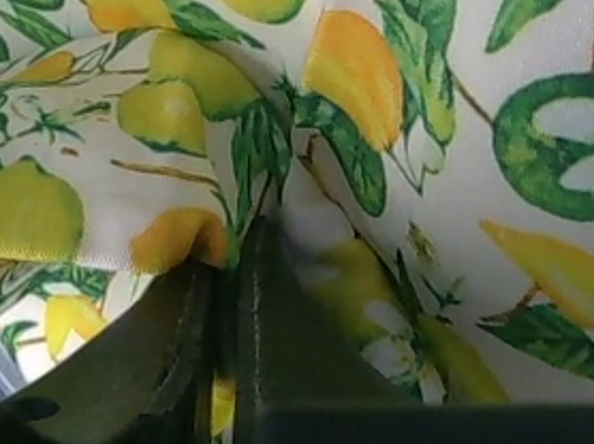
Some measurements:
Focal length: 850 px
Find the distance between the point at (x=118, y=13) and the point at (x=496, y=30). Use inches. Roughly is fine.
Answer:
roughly 3in
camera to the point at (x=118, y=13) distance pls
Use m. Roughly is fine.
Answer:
roughly 0.14m
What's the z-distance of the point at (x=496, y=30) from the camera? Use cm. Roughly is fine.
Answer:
roughly 10cm
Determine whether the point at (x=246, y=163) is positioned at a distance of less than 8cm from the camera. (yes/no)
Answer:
no
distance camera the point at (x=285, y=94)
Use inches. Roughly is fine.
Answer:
roughly 5in
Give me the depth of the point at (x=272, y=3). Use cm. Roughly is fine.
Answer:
roughly 12cm
